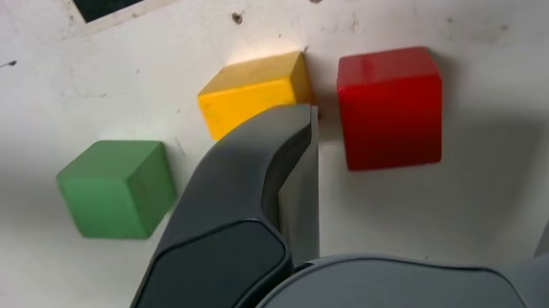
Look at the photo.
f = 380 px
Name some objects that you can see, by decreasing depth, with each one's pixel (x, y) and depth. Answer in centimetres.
- green cube: [113, 189], 18.7 cm
- yellow cube: [238, 93], 15.5 cm
- red cube: [391, 102], 14.9 cm

